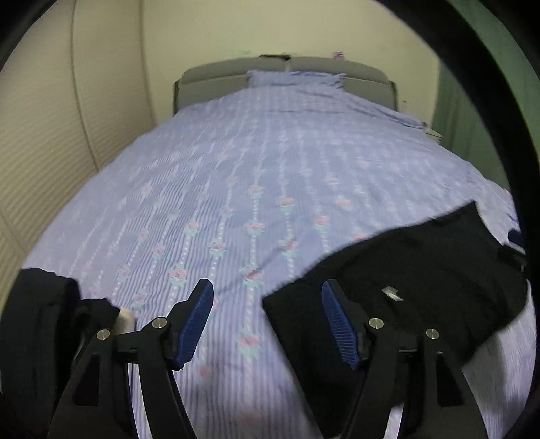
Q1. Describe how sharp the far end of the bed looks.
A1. Slightly soft and blurry

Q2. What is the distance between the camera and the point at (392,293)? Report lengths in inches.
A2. About 7.8 inches.

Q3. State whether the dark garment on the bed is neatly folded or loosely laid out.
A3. Loosely laid out

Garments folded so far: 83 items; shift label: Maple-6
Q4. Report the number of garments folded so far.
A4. 83 items

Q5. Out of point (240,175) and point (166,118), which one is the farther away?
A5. Point (166,118) is further.

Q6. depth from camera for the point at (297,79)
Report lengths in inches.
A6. 46.2 inches, roughly.

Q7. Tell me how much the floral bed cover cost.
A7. Can't tell from the photo

